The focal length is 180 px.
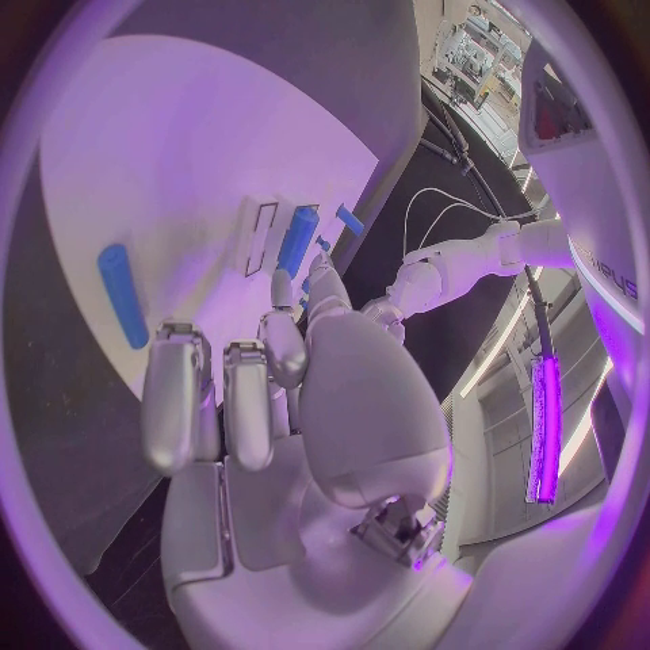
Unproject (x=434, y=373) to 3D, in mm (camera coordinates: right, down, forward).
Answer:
(763, 256, 1054)

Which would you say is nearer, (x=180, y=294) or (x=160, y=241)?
(x=160, y=241)

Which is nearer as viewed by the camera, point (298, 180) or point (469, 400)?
point (298, 180)

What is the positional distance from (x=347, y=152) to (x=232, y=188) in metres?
0.146

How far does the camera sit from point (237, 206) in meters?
0.105

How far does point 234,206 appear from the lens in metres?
0.103

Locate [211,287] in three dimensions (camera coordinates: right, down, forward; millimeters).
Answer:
(-85, -23, 130)

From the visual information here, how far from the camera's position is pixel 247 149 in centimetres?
8.2

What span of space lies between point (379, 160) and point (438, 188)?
467 millimetres

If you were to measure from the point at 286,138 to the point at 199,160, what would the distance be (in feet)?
0.204

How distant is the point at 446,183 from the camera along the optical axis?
0.514 metres

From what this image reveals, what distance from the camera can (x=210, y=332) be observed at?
161 millimetres

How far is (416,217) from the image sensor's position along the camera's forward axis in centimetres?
62.6

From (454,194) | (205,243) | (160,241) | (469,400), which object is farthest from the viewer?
(469,400)

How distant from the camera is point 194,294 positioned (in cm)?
11.6

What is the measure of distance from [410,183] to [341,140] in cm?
61.7

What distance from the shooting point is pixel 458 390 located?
6.327 feet

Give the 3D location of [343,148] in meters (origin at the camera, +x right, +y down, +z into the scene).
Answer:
(0.026, -0.149, 0.158)

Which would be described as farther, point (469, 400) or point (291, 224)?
point (469, 400)

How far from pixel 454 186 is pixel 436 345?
759 mm

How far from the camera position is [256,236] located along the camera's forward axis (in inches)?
4.90

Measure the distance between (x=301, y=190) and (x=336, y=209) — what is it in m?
0.117

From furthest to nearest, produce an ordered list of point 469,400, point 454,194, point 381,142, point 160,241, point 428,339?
point 469,400
point 428,339
point 454,194
point 381,142
point 160,241
